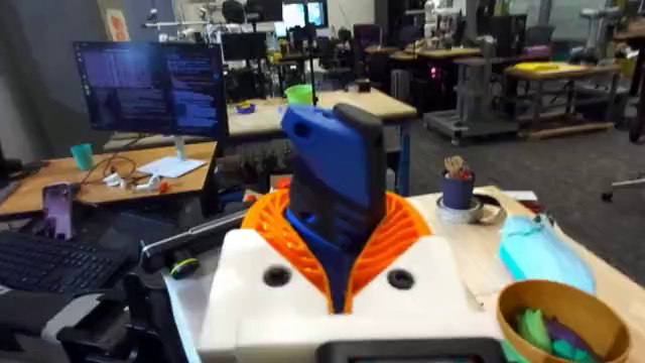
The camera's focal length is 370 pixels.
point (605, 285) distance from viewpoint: 64.1 centimeters.
